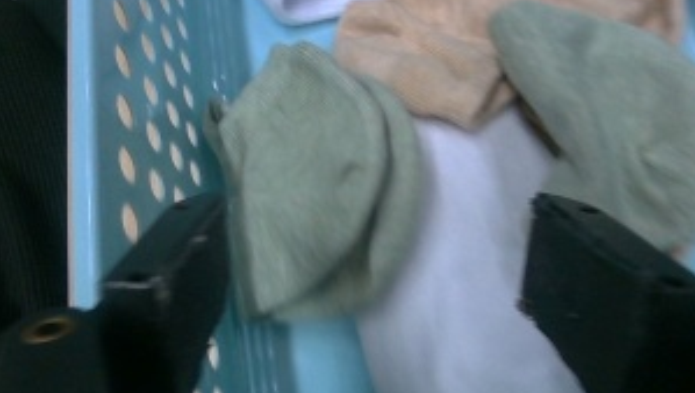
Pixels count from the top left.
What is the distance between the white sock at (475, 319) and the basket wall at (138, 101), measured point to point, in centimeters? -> 11.5 cm
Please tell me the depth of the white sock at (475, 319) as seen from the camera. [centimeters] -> 15.0 cm
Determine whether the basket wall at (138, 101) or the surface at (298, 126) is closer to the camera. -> The basket wall at (138, 101)
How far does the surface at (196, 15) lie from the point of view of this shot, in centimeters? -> 20.7 cm
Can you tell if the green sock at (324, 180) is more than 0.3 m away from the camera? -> Nope
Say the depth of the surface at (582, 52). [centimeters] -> 15.8 cm
